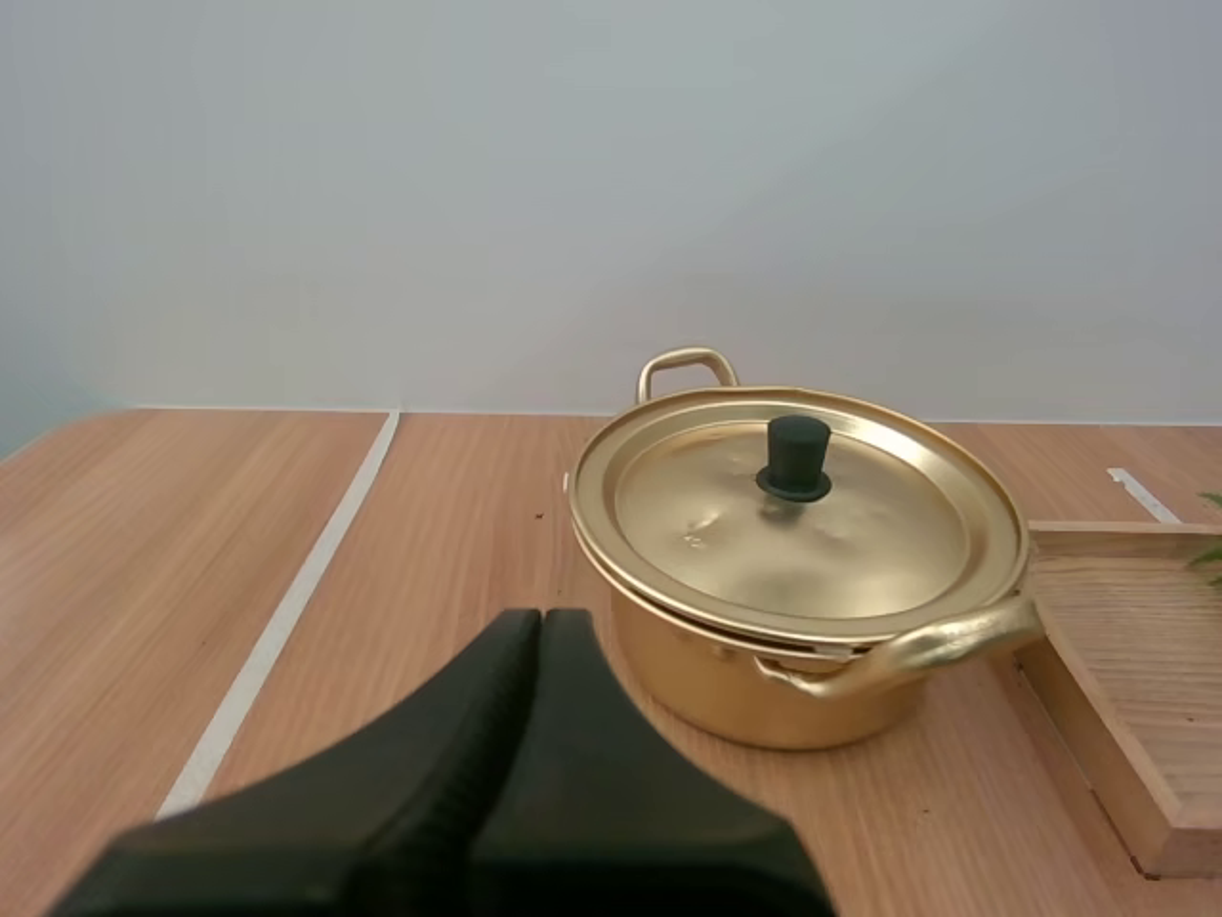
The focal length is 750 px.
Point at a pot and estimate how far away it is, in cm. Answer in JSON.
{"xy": [802, 575], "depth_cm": 24.8}
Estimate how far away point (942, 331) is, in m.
0.470
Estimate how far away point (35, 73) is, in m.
0.399
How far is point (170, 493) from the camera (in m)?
0.416
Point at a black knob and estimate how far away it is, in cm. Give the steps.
Position in the image: (797, 457)
Opposite edges: (794, 415), (794, 503)
Size in the image = 503 - 415 = 88 px
Actual size ~ 3.3 cm
Depth = focal length * actual size / size in the image = 750 * 3.3 / 88 = 28.1 cm
